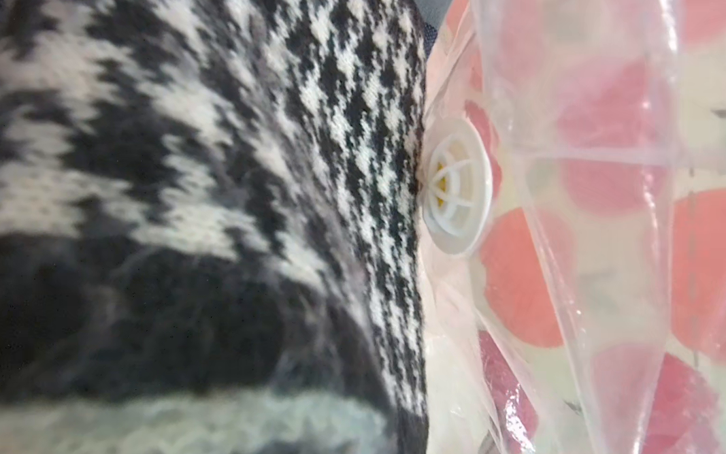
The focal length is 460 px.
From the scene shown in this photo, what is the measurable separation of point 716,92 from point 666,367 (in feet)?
1.00

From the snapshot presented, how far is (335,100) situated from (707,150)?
54.4 cm

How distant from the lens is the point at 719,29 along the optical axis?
20.67 inches

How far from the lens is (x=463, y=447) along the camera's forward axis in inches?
23.27

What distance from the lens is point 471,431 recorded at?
0.61 meters

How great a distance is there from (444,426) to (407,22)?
446mm

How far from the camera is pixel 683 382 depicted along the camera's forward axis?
0.61 meters

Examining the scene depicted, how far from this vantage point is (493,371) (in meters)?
0.70

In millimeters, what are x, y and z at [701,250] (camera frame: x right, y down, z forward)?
(379, 22, 571)

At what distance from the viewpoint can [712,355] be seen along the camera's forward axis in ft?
1.92

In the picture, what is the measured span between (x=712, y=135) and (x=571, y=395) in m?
0.35

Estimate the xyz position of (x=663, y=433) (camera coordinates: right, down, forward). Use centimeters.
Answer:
(36.5, 23.7, 62.9)

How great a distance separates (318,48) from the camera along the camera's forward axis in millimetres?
168

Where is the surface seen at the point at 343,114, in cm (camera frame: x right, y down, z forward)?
(-0.9, -4.1, 17.5)

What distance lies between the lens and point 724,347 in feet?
1.90

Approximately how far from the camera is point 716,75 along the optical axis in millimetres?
533
